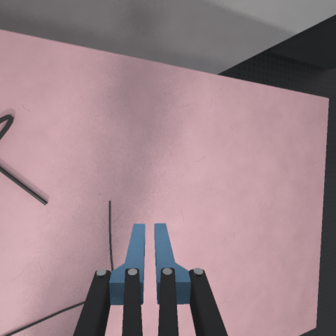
range the surface at [325, 43] to the surface at [20, 155]	179 cm
the surface at [179, 182]-the surface at [325, 43] closer to camera	The surface at [179, 182]
the surface at [166, 141] camera distance	35 cm
lens-to-surface at [154, 36] distance	62 cm
measured depth of the surface at [20, 155]	26 cm
camera proximity the surface at [136, 26] vs the surface at [75, 273]	The surface at [75, 273]
